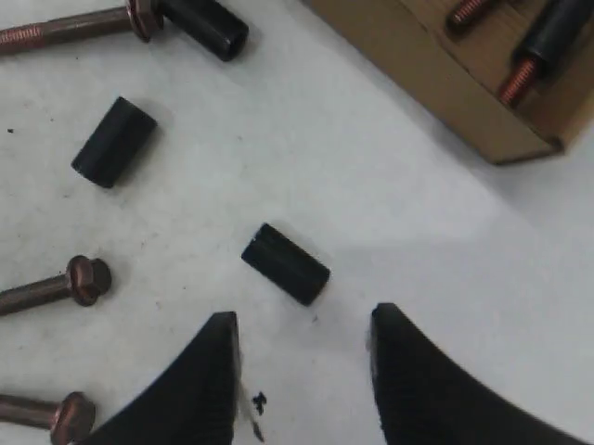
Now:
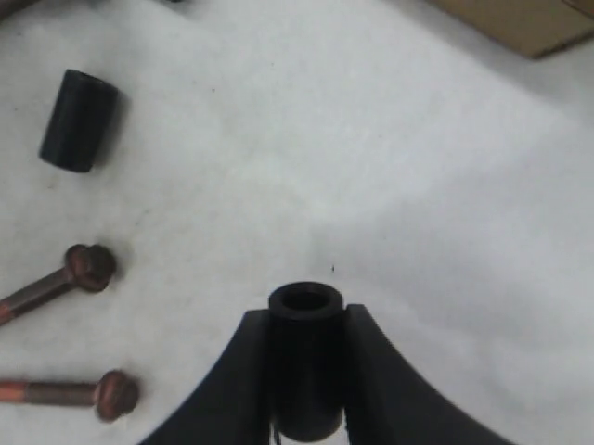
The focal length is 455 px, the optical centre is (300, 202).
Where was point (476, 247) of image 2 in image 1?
[437, 306]
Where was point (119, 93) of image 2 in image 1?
[156, 125]
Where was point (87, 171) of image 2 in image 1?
[110, 187]
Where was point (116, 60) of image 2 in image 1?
[160, 98]
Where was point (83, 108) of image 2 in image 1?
[122, 133]
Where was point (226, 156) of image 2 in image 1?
[240, 196]
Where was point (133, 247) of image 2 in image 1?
[132, 267]
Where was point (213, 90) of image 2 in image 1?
[240, 139]
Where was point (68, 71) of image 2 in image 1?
[119, 98]
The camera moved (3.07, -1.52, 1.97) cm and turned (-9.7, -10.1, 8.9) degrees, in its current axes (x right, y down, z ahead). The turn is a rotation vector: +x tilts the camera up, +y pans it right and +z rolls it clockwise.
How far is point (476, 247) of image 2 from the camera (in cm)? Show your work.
Same point in image 1: (437, 306)
Lens distortion: small
With the camera's turn undone = (437, 306) rotated by (9.7, 10.1, -8.9) degrees = (536, 202)
Disparity in x = 536 - 476 = 60 px
Pixels from centre = 536 - 300 = 236 px
Depth = (focal length * move right - pixels from centre * move ahead) / disparity = (455 * 3.07 - 236 * 1.97) / 60 = (1396.85 - 464.92) / 60 = 931.93 / 60 = 15.5 cm
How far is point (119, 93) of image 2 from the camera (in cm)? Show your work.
Same point in image 1: (156, 125)
Lens distortion: small
With the camera's turn undone = (156, 125) rotated by (9.7, 10.1, -8.9) degrees = (220, 65)
Disparity in x = 220 - 119 = 101 px
Pixels from centre = 220 - 300 = -80 px
Depth = (focal length * move right - pixels from centre * move ahead) / disparity = (455 * 3.07 - (-80) * 1.97) / 101 = (1396.85 - (-157.6)) / 101 = 1554.45 / 101 = 15.4 cm
